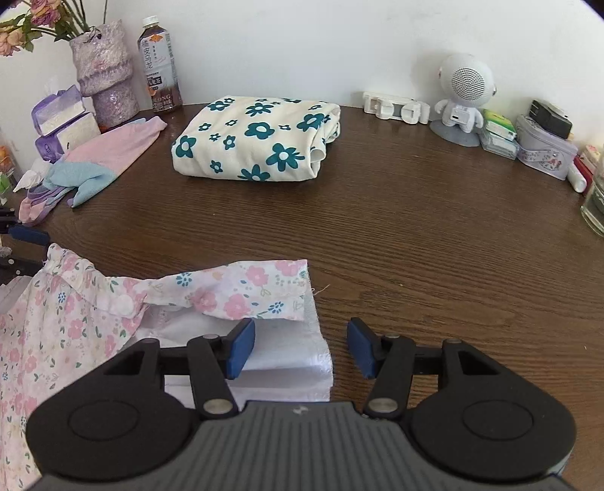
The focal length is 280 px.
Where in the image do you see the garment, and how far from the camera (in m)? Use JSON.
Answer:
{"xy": [245, 287], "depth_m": 0.166}

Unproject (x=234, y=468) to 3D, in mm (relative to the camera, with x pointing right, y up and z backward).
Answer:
(-12, -37, -38)

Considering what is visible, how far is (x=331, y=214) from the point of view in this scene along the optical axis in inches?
9.51

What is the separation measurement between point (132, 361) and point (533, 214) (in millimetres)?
369

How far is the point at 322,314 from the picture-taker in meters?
0.180

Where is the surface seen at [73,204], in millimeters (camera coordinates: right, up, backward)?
(-294, 66, -271)

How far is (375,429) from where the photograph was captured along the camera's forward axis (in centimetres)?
4.8

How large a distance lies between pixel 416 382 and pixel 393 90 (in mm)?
423

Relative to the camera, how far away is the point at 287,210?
247 mm

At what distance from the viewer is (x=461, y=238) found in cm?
21.9

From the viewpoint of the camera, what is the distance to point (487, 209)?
243 mm

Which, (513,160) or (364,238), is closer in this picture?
(364,238)

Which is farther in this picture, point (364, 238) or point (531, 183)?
point (531, 183)

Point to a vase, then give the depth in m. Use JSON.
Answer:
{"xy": [105, 71], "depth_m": 0.369}

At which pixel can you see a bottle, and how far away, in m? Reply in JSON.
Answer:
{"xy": [160, 64], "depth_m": 0.382}

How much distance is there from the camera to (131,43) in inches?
15.26

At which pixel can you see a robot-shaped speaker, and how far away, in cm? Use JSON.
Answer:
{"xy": [464, 94], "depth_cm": 29.1}

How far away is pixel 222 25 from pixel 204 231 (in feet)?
1.329

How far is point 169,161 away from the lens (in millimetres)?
324

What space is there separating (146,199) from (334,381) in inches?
10.45

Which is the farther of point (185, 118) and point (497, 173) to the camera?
point (185, 118)
